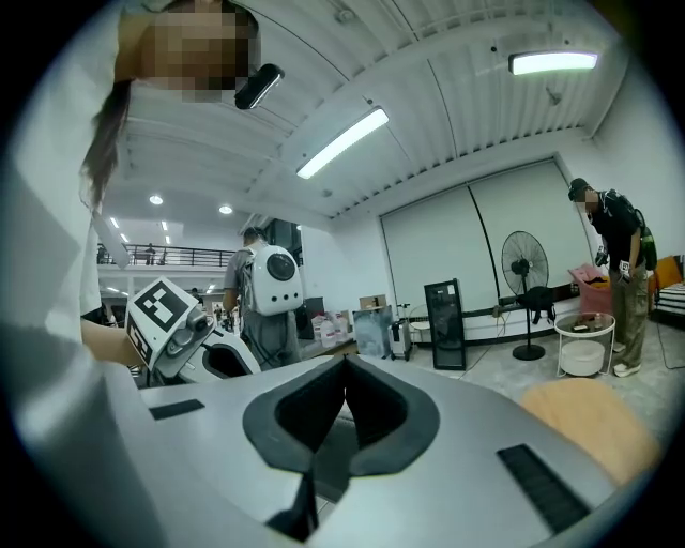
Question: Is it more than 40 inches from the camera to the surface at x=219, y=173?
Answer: yes

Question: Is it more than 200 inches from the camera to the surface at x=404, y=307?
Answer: no

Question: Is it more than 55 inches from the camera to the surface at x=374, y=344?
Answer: yes

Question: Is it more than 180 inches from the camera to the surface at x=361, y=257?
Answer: no

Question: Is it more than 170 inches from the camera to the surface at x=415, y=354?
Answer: no

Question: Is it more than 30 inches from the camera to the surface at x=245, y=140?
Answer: yes

